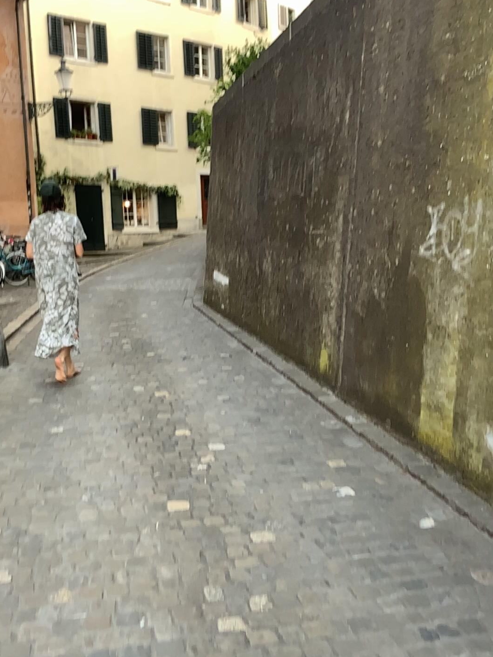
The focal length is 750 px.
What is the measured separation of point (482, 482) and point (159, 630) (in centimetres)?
183

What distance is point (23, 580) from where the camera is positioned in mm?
2895

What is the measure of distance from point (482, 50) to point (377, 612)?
269 cm

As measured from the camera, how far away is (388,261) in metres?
4.79

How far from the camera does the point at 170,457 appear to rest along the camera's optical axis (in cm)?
430

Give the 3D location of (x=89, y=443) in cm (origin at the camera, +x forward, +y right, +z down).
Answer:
(450, -95, 69)

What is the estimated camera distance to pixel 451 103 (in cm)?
405

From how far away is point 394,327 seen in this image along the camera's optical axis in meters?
4.66

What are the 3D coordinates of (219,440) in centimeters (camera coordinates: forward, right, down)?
(463, -17, 69)

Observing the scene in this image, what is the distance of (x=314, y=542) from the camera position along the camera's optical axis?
327 centimetres

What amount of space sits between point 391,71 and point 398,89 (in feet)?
0.61

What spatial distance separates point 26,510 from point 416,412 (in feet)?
7.26

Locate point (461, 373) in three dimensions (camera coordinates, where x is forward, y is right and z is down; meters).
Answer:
(3.86, 1.09, 0.23)

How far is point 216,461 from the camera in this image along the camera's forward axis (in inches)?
167

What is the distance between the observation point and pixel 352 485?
3903 millimetres

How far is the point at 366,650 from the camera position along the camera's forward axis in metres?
2.49
